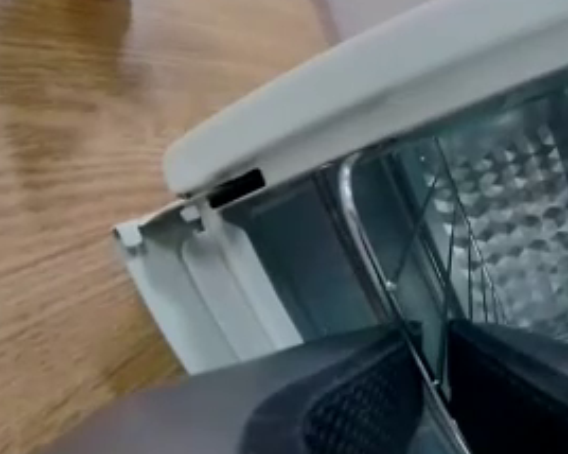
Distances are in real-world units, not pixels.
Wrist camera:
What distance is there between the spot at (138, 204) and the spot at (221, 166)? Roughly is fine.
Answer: 5 cm
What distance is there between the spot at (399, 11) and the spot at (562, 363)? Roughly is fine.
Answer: 42 cm
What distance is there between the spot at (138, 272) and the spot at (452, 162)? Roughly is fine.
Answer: 29 cm
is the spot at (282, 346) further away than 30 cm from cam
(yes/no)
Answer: No
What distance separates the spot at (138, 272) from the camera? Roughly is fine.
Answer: 10 cm
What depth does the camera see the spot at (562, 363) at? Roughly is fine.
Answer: 6 cm
